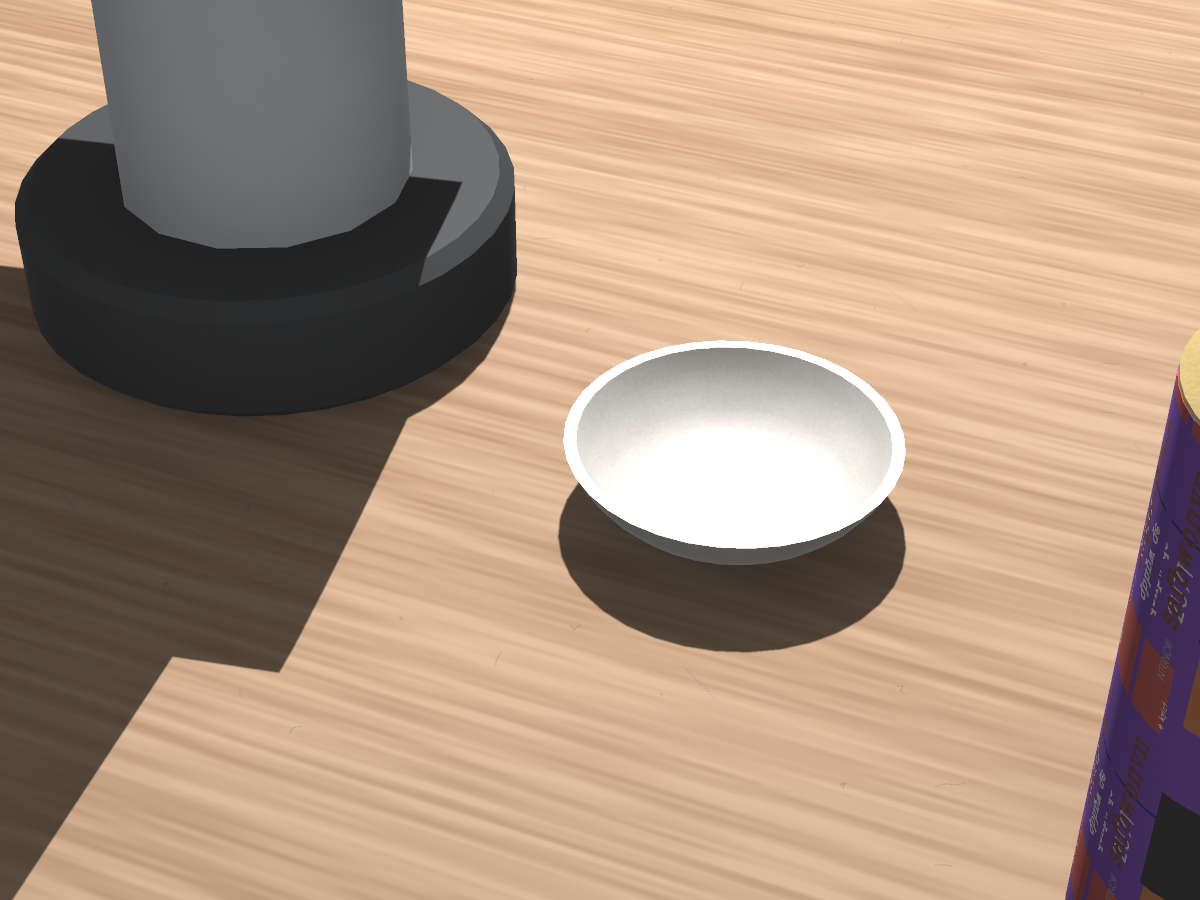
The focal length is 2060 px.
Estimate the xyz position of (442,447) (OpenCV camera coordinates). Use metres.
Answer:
(-0.039, -0.001, 0.512)

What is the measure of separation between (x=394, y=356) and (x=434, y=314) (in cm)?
1.5

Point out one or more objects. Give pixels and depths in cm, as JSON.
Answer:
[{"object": "bowl", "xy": [734, 450], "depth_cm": 50.5}]

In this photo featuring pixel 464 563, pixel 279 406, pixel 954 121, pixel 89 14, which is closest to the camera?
pixel 464 563

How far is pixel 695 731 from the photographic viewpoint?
0.435 meters

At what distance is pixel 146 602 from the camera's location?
0.466 metres

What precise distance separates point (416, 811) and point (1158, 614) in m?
0.161

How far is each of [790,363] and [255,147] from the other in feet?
0.464

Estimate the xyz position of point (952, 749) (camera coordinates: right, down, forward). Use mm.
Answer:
(74, 63, 431)

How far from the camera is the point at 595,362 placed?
0.541m

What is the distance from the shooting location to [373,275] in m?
0.510

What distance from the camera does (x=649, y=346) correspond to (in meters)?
0.547

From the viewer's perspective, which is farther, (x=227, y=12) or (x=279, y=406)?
(x=279, y=406)

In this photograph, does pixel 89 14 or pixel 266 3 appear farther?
pixel 89 14

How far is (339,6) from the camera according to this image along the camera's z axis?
19.32 inches

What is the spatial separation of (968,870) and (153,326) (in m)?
0.236

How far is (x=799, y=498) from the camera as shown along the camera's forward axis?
1.608ft

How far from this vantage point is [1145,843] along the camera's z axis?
349 mm
